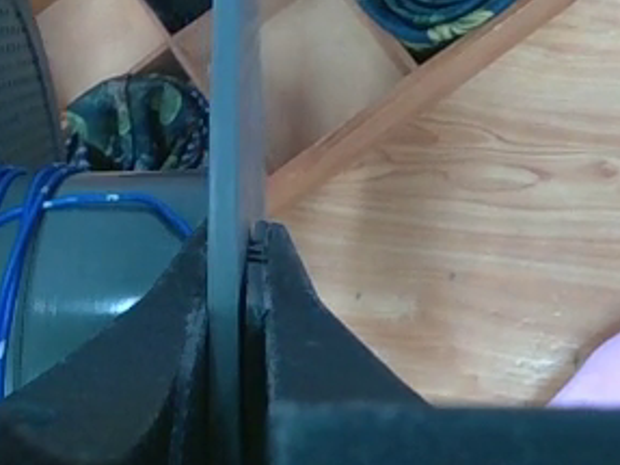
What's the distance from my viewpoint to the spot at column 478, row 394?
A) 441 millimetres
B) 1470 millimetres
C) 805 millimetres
A
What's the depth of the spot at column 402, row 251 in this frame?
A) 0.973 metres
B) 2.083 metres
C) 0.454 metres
C
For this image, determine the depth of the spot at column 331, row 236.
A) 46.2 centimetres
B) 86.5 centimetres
A
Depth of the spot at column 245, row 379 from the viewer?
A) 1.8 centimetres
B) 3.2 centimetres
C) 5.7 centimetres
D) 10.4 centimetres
D
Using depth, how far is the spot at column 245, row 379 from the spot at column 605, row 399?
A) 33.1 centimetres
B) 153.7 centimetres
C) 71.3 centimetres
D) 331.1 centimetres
A
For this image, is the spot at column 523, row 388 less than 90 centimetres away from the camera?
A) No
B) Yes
B
